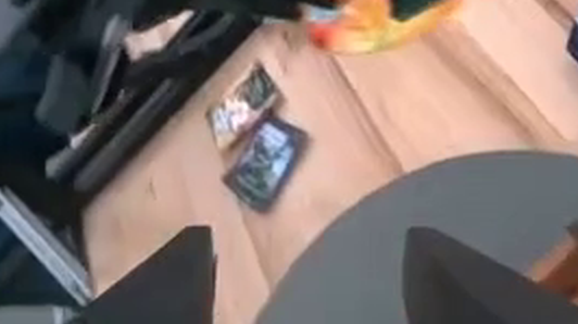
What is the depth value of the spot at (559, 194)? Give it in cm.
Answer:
around 40.9 cm
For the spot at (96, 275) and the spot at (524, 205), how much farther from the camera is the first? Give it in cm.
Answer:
around 28.2 cm
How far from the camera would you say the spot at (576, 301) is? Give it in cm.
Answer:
around 35.0 cm
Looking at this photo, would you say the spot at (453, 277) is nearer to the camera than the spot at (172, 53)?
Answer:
yes
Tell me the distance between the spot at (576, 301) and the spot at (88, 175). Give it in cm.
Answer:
around 53.8 cm
